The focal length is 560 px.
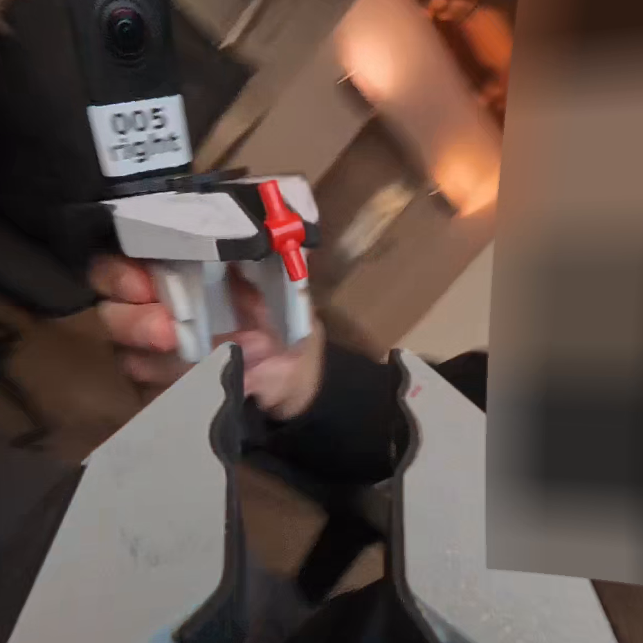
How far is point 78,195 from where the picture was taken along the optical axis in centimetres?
113.0

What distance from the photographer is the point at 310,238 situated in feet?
0.51

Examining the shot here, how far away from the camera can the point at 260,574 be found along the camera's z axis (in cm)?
37.8

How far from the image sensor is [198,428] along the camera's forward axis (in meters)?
0.10

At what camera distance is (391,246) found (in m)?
5.10

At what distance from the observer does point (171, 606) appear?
0.07 meters

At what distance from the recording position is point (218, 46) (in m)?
1.35

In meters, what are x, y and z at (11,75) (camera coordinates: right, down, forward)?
(-0.575, -0.439, 1.111)

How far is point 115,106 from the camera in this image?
0.839ft

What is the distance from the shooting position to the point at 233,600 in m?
0.07

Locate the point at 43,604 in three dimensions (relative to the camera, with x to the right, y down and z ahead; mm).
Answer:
(-35, 36, 66)
